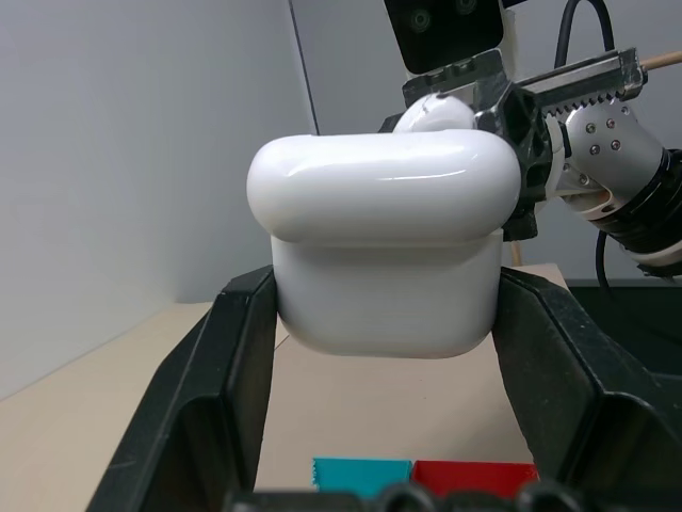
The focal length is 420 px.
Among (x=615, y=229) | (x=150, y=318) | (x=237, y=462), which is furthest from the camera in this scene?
(x=150, y=318)

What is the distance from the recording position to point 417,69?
0.165 metres

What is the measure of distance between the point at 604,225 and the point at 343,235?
0.817 feet

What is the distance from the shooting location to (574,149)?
226mm

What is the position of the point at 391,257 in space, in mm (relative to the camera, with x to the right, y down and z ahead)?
(10, 0, 85)

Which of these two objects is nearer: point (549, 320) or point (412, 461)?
point (549, 320)

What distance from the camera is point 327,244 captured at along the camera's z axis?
80 millimetres

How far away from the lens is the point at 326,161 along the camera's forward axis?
72 mm

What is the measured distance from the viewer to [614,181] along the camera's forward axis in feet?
0.771

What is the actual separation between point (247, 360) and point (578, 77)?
0.751ft

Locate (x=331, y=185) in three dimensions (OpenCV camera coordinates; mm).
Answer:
(-1, -12, 72)

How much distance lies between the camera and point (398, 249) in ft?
0.277

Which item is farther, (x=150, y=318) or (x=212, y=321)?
(x=150, y=318)

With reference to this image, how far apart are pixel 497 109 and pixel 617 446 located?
89 millimetres

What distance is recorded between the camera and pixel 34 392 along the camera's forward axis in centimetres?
59.9

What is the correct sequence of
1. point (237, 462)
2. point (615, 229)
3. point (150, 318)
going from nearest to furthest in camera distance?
point (237, 462) → point (615, 229) → point (150, 318)

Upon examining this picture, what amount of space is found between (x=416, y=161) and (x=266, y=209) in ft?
0.088

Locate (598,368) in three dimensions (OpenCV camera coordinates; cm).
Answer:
(3.8, 1.6, 6.1)

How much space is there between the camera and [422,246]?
78mm

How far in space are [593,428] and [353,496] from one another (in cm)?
3.9

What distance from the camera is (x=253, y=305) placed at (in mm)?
77

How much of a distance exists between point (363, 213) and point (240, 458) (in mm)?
45

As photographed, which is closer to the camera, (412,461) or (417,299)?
(417,299)
